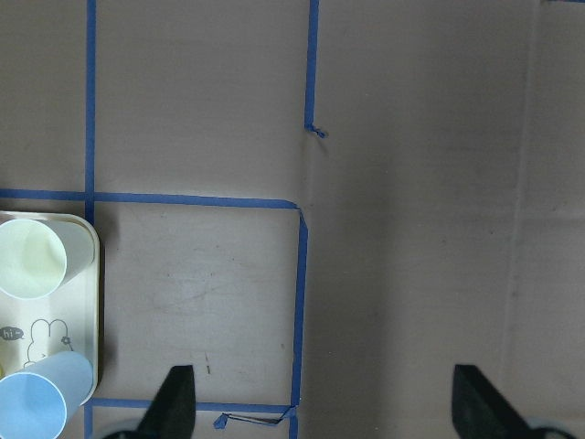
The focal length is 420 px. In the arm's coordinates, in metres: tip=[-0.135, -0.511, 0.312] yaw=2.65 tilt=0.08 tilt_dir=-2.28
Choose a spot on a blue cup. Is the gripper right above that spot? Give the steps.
Blue cup: pixel (41, 406)
Spot straight below the gripper: (303, 261)
Gap right in the picture: about -0.289 m
Gap up in the picture: about -0.149 m
Picture right, in the arm's axes = (cos(yaw), sin(yaw)) = (cos(2.65), sin(2.65)) = (-0.882, 0.472)
Picture up, in the arm's axes = (-sin(yaw), cos(yaw)) = (-0.472, -0.882)
Move = gap right * picture right + gap up * picture up = -0.289 * (-0.882, 0.472) + (-0.149) * (-0.472, -0.882) = (0.325, -0.005) m
New position = tip + move = (-0.135, -0.511) + (0.325, -0.005) = (0.190, -0.516) m
Length of the move = sqrt(0.325^2 + (-0.005)^2) = 0.325 m
Lined up (within 0.02 m)? 0.325 >= 0.02, so no
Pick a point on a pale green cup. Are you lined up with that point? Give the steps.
Pale green cup: pixel (32, 259)
Spot straight below the gripper: (303, 261)
Gap right in the picture: about -0.292 m
Gap up in the picture: about 0.012 m
Picture right, in the arm's axes = (cos(yaw), sin(yaw)) = (cos(2.65), sin(2.65)) = (-0.882, 0.472)
Picture up, in the arm's axes = (-sin(yaw), cos(yaw)) = (-0.472, -0.882)
Move = gap right * picture right + gap up * picture up = -0.292 * (-0.882, 0.472) + 0.012 * (-0.472, -0.882) = (0.252, -0.148) m
New position = tip + move = (-0.135, -0.511) + (0.252, -0.148) = (0.117, -0.659) m
Length of the move = sqrt(0.252^2 + (-0.148)^2) = 0.292 m
Lined up (within 0.02 m)? 0.292 >= 0.02, so no
